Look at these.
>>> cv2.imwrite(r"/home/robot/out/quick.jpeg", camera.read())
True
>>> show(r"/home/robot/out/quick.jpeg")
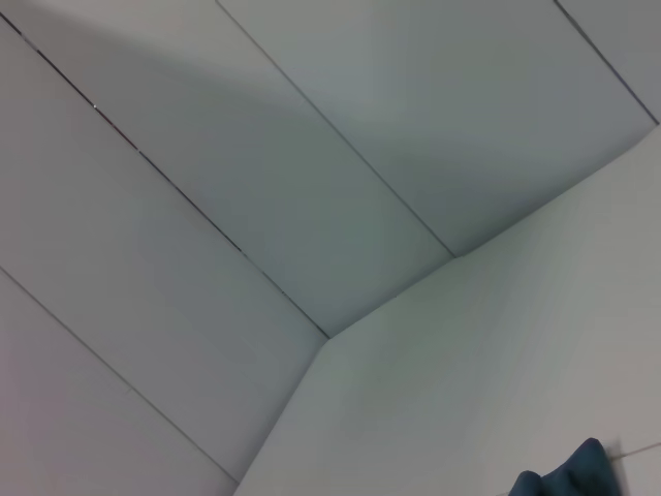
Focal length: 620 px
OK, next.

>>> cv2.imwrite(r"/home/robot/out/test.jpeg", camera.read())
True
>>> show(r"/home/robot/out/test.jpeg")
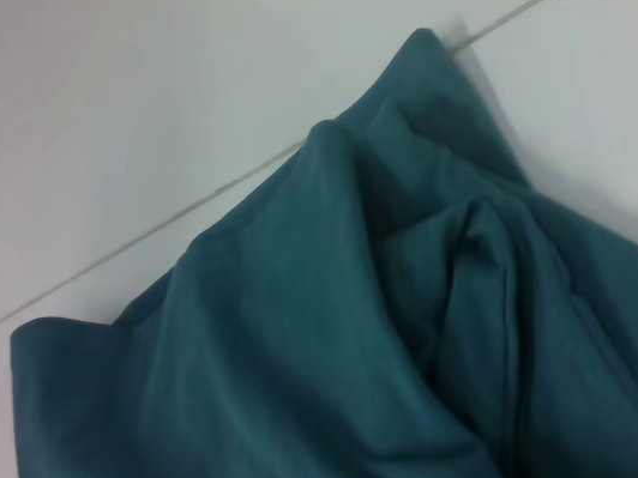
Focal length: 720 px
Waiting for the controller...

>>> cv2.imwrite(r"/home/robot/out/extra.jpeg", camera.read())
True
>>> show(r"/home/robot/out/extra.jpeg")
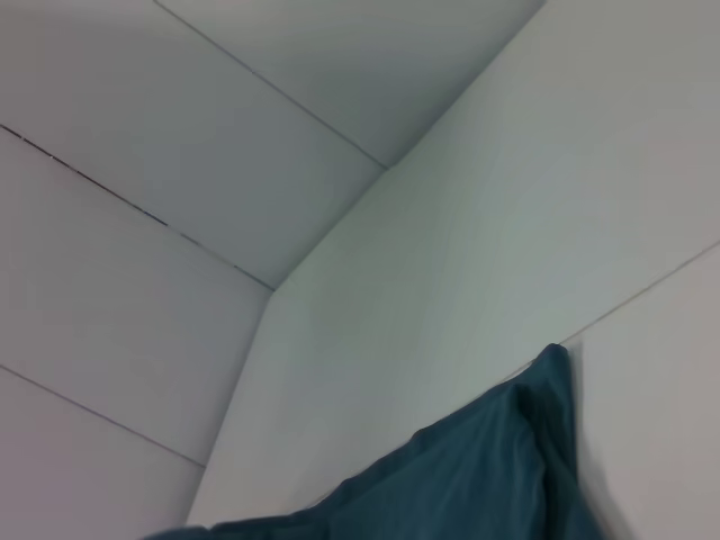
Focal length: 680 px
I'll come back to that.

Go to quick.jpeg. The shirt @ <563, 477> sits 47.7 centimeters from the camera.
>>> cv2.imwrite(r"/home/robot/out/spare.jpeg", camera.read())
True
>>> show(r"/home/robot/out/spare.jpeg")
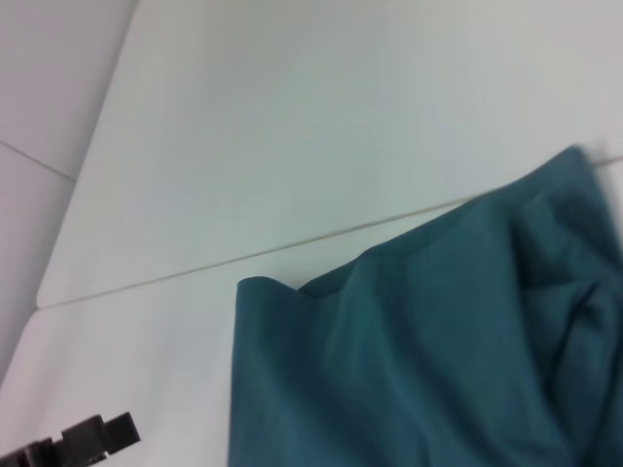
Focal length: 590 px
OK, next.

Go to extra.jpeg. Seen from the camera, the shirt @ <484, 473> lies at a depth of 45.5 centimeters.
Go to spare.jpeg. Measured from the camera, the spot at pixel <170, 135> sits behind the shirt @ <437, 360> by 41.0 centimeters.
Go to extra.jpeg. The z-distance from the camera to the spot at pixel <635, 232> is 46.4 centimeters.
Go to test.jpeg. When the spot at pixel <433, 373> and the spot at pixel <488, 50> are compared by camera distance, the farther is the spot at pixel <488, 50>.
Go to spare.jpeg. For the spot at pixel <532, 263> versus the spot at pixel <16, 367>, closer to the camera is the spot at pixel <532, 263>.
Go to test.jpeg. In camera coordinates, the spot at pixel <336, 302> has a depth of 27.6 centimeters.
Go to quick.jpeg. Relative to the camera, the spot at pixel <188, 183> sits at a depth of 129.4 centimeters.
